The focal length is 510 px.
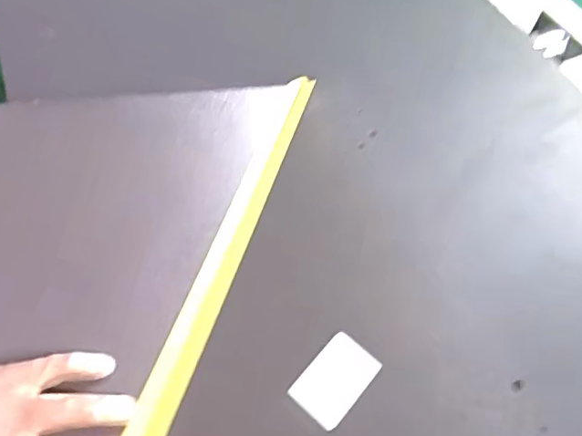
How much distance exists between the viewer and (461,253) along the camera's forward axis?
1.606ft

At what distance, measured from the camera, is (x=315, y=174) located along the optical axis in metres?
0.527

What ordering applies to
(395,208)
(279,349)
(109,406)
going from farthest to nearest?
(395,208) → (279,349) → (109,406)

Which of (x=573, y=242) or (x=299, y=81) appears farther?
(x=299, y=81)

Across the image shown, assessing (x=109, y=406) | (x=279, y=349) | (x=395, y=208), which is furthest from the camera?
(x=395, y=208)

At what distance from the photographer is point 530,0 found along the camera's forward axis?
72.1 cm

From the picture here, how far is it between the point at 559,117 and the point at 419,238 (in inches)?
8.80

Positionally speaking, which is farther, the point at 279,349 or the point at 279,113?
the point at 279,113

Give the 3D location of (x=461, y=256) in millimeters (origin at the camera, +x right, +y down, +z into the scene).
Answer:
(156, 35, 488)

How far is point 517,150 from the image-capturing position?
54.5 cm

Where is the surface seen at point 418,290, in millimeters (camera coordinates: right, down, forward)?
(114, 64, 476)

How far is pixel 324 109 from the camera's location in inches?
21.54

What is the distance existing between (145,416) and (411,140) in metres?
0.356

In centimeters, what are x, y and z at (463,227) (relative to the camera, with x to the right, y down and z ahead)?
(16.3, 0.8, 50.0)

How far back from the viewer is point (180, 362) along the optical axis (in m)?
0.400

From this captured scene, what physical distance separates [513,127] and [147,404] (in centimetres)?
44.9

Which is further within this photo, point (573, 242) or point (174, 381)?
point (573, 242)

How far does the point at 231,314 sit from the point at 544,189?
333mm

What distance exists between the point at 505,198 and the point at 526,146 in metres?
0.073

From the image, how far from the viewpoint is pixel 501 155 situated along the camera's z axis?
0.536 meters

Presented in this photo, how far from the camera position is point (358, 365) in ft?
1.329

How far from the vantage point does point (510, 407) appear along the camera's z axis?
40.2 centimetres

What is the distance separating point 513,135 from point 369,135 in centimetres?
15.3
